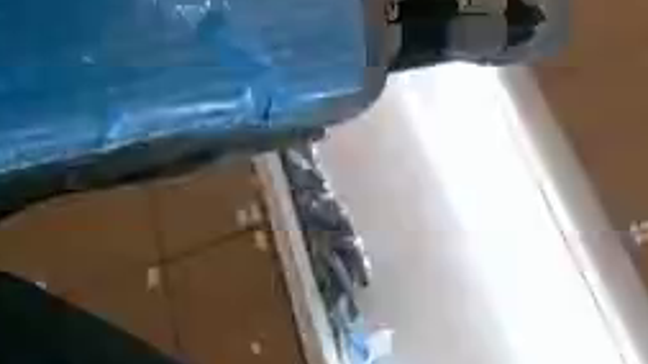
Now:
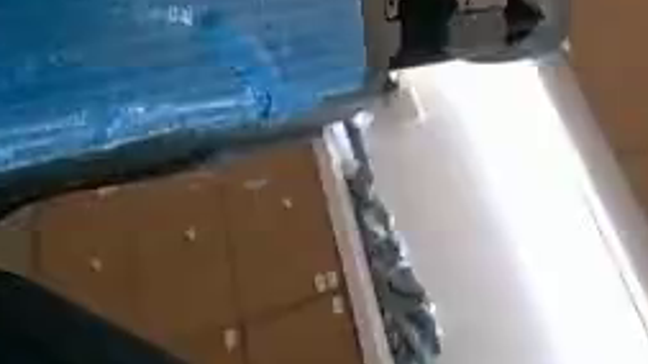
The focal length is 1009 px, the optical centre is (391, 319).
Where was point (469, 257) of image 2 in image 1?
[395, 187]
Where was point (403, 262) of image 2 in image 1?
[327, 194]
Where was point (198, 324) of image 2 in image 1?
[119, 264]
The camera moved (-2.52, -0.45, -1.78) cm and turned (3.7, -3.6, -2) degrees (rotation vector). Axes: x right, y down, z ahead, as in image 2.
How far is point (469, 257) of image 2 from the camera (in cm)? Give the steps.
Match in image 1: (395, 187)
Lens distortion: small
Corrected for the turn = (395, 187) rotated by (-3.7, 3.6, 2) degrees = (462, 254)
Parallax in x = 462 - 469 = -7 px, too small to triangulate
Estimated depth ≈ 282.0 cm
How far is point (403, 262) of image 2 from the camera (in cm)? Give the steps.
Match in image 1: (327, 194)
Lens distortion: small
Corrected for the turn = (327, 194) rotated by (-3.7, 3.6, 2) degrees = (394, 259)
Parallax in x = 394 - 403 = -9 px, too small to triangulate
Estimated depth ≈ 279.8 cm
